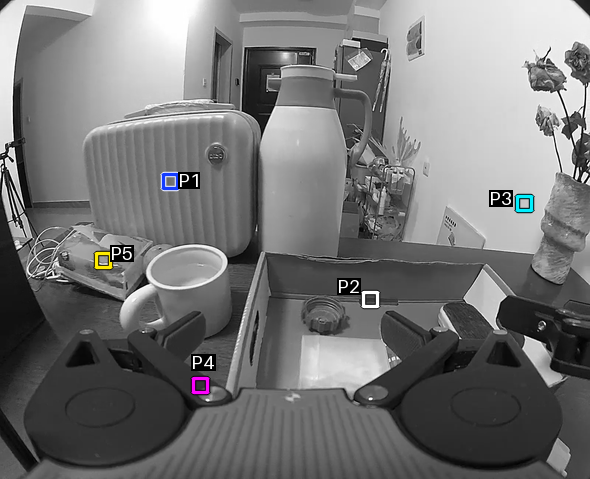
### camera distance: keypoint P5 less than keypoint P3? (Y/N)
Y

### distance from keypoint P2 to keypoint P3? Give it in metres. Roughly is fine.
0.87 meters

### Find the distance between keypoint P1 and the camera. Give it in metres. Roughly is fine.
0.37 meters

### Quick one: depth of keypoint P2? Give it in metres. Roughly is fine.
0.36 meters

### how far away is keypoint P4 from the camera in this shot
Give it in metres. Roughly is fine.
0.06 meters

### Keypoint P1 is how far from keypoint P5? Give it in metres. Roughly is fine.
0.15 meters

